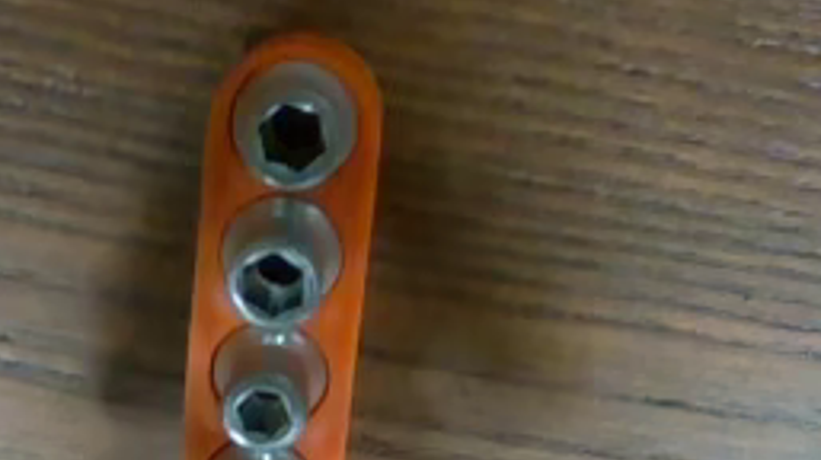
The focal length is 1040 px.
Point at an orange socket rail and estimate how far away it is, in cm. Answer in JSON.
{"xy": [292, 148], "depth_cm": 9.2}
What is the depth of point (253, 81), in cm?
9.1
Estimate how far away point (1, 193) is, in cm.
11.1
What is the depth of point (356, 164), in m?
0.094
